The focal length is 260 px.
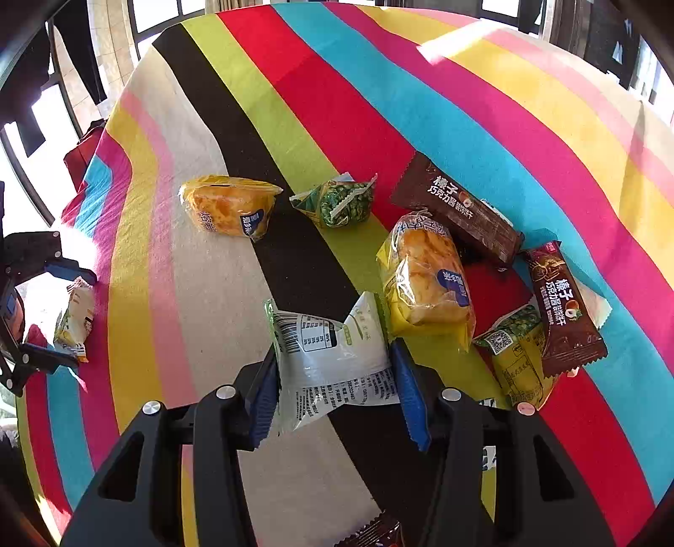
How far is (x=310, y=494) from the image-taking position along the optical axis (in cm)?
8.8

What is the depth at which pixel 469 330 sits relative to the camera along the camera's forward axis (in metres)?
0.109

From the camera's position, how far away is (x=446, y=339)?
0.129m

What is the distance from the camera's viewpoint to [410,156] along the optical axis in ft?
0.637

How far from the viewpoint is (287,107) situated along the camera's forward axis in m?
0.221

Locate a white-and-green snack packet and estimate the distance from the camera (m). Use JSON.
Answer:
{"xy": [333, 358], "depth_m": 0.103}

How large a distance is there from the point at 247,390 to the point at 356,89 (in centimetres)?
26.9

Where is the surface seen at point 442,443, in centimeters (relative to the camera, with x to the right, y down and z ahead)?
(3.0, 4.7, 5.9)

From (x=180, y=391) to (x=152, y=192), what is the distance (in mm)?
213

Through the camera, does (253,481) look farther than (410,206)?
No

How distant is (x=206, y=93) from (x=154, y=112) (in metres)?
0.080

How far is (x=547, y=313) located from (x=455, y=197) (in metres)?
0.083

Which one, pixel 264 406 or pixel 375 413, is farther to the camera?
pixel 375 413

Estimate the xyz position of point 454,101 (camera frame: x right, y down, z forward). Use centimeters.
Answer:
(10.7, -16.4, 18.0)

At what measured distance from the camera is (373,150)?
0.664 feet

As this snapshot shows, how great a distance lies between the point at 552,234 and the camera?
14.1 cm

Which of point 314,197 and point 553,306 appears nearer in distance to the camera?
point 553,306

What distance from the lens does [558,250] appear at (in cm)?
12.4
